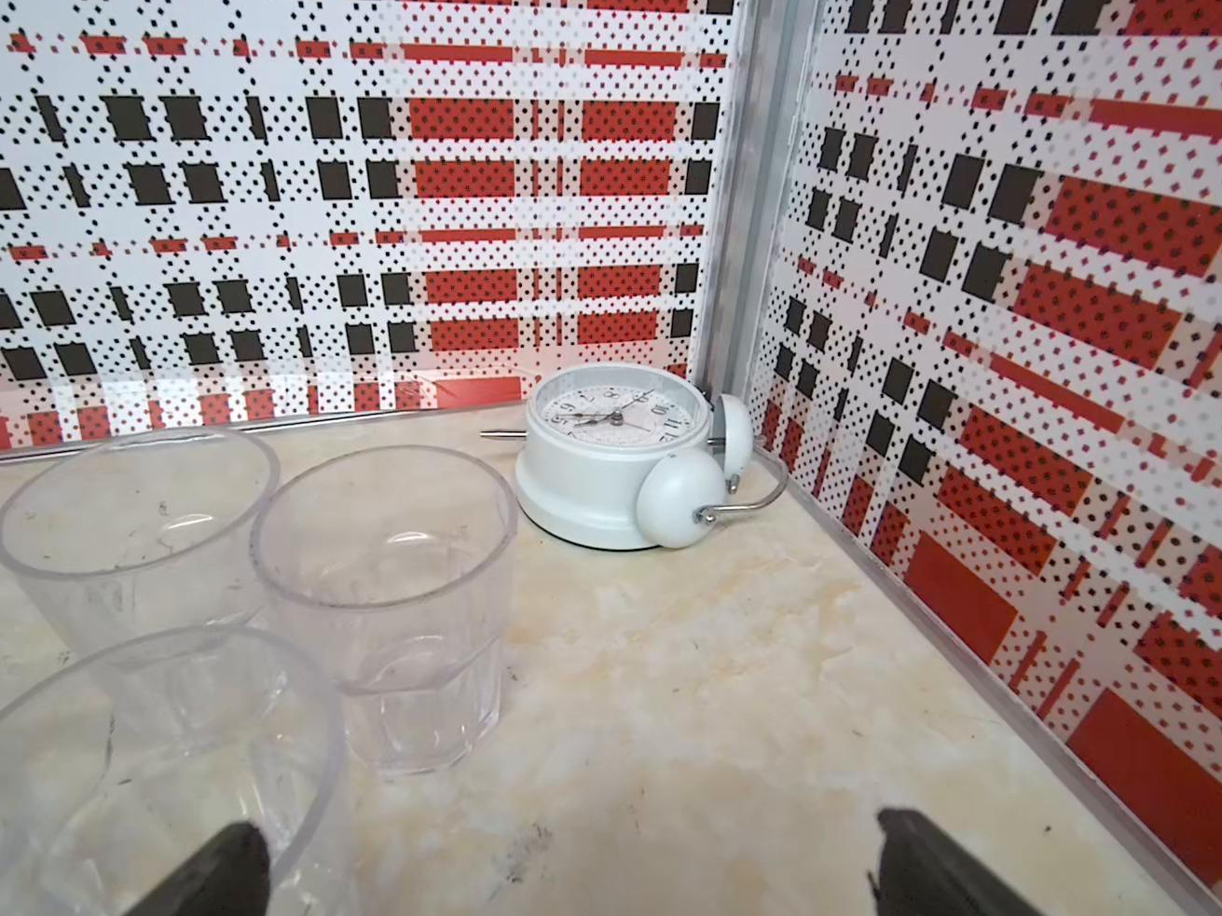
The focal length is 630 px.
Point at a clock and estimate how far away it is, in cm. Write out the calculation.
Location: (624, 480)
Endpoints: (527, 421), (725, 497)
Apparent size = sqrt((725 - 527)^2 + (497 - 421)^2) = 212 px
Actual size: about 11.0 cm
Depth = focal length * actual size / apparent size = 630 * 11.0 / 212 = 32.7 cm
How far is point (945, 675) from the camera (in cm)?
27.9
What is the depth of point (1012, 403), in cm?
31.3
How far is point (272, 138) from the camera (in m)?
0.40
